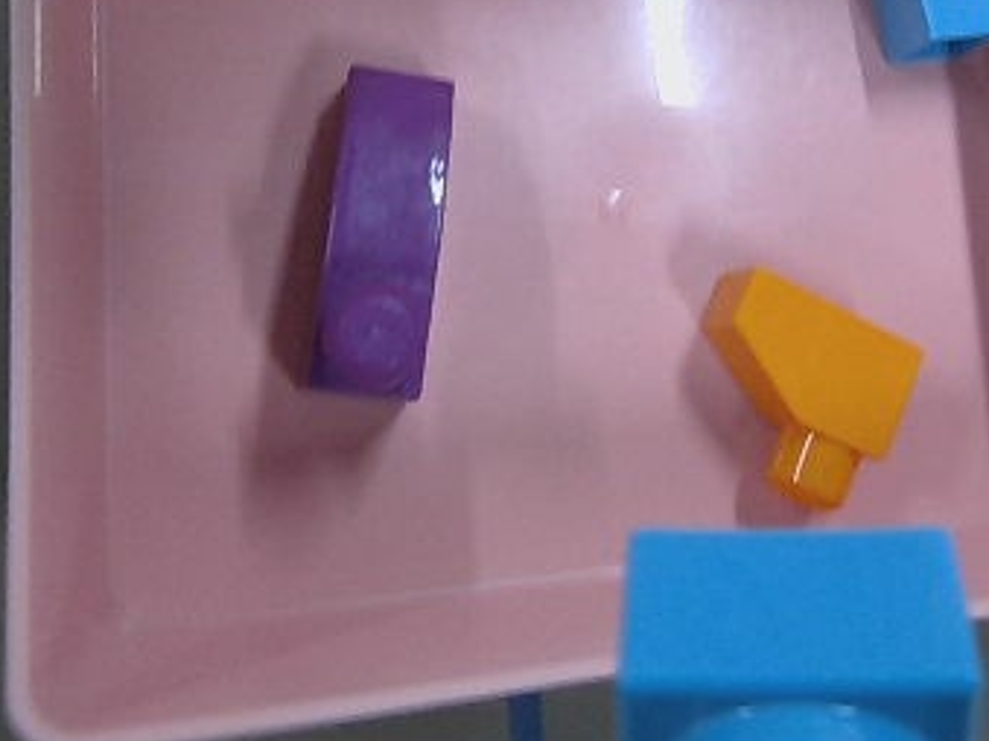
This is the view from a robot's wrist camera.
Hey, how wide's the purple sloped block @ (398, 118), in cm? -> About 2.9 centimeters, judging by the image.
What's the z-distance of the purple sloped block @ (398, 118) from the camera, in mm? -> The purple sloped block @ (398, 118) sits about 393 millimeters away.
